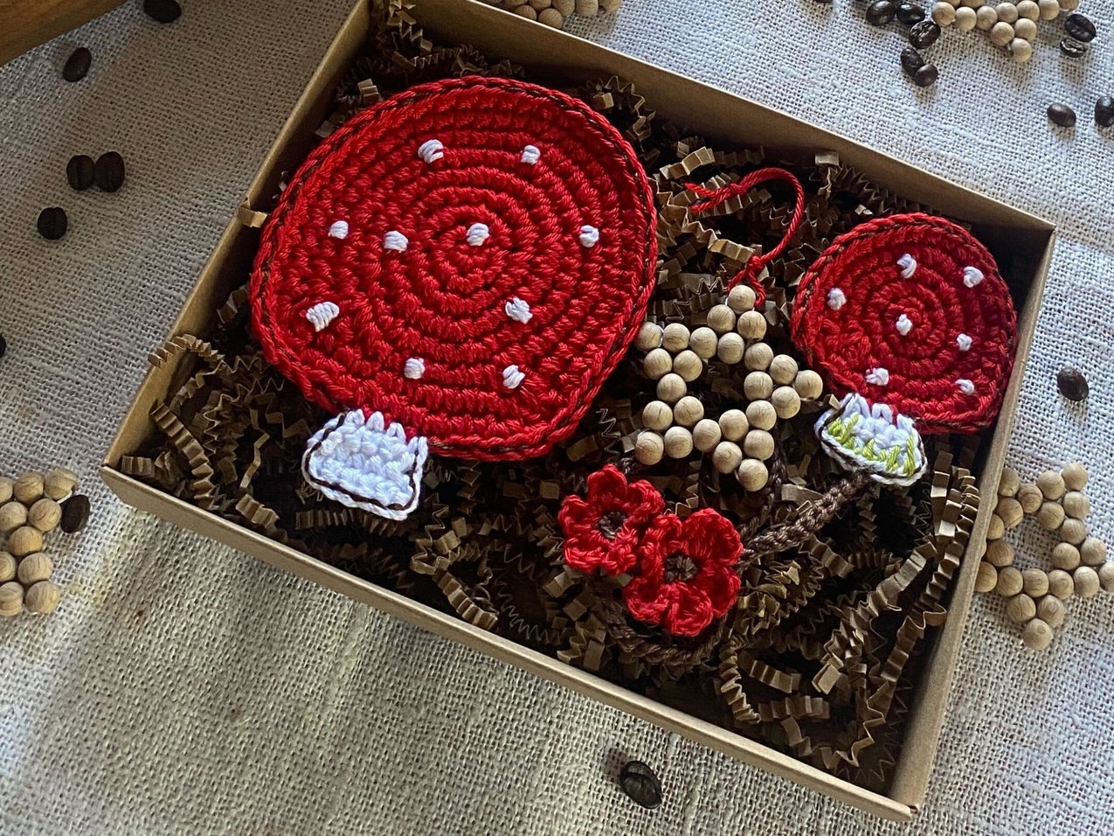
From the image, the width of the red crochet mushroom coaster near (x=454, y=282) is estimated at 12.1 cm.
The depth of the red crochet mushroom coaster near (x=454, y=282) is 47.2 cm.
